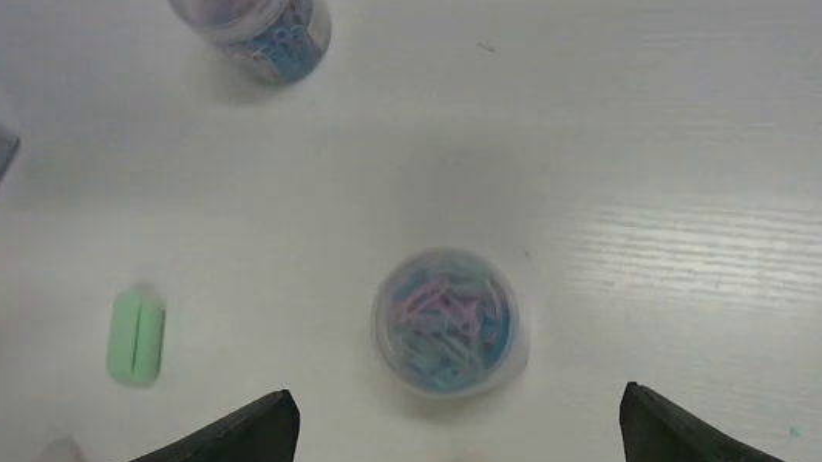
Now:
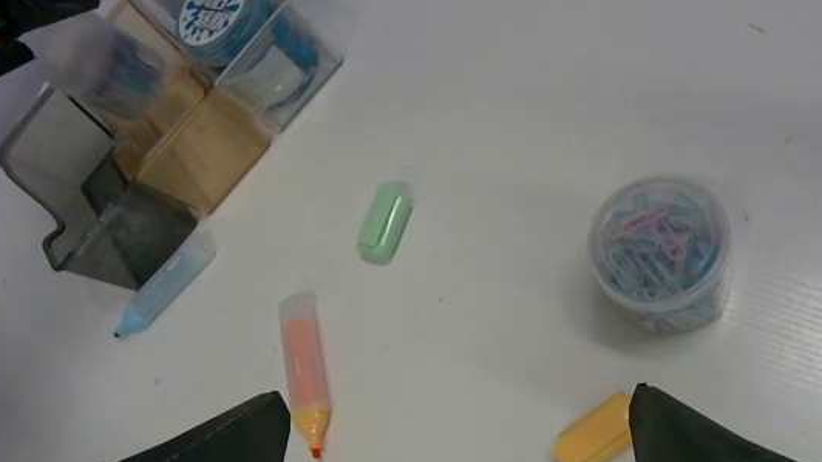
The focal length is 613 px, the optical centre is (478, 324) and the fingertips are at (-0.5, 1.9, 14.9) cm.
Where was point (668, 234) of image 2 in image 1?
[455, 307]
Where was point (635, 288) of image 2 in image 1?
[436, 369]
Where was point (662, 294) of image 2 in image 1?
[465, 371]
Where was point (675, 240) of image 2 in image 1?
[464, 312]
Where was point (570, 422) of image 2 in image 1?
out of view
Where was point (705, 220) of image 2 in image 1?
[488, 286]
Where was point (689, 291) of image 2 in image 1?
[495, 366]
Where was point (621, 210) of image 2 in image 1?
[401, 289]
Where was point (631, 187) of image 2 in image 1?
[405, 266]
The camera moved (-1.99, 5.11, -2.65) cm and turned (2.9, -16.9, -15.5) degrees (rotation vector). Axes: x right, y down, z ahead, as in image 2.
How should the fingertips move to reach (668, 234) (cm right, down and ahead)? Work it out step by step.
In image 1: (455, 307)
Lens distortion: small
Corrected for the turn = (455, 307) rotated by (-2.9, 16.9, 15.5) degrees = (639, 357)
Shift in y = 357 − 234 = 123 px
Pixels from centre = 357 − 324 = 33 px
Depth = (focal length × move down − pixels from centre × move ahead) ÷ shift = (613 × 5.11 − 33 × (-2.65)) ÷ 123 = (3132.43 − (-87.45)) ÷ 123 = 3219.88 ÷ 123 = 26.2 cm
Right of the camera = (x − centre x) × depth ÷ focal length = (668 − 478) × 26.2 ÷ 613 = 8.1 cm
Down from the camera = (y − centre y) × depth ÷ focal length = (234 − 324) × 26.2 ÷ 613 = -3.8 cm
Offset = (right, down, depth) − fingertips = (8.1, -3.8, 26.2) − (-0.5, 1.9, 14.9) = (8.6, -5.7, 11.3) cm
Would closing now pinch that exact spot? no
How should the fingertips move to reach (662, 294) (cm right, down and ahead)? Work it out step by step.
In image 1: (465, 371)
Lens distortion: small
Corrected for the turn = (465, 371) rotated by (-2.9, 16.9, 15.5) degrees = (631, 424)
Shift in y = 424 − 294 = 130 px
Pixels from centre = 424 − 324 = 100 px
Depth = (focal length × move down − pixels from centre × move ahead) ÷ shift = (613 × 5.11 − 100 × (-2.65)) ÷ 130 = (3132.43 − (-265)) ÷ 130 = 3397.43 ÷ 130 = 26.1 cm
Right of the camera = (x − centre x) × depth ÷ focal length = (662 − 478) × 26.1 ÷ 613 = 7.8 cm
Down from the camera = (y − centre y) × depth ÷ focal length = (294 − 324) × 26.1 ÷ 613 = -1.3 cm
Offset = (right, down, depth) − fingertips = (7.8, -1.3, 26.1) − (-0.5, 1.9, 14.9) = (8.3, -3.2, 11.2) cm
Would closing now pinch that exact spot? no
